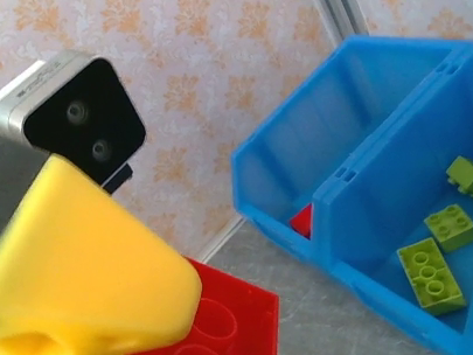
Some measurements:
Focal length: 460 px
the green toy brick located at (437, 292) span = 6.7 cm
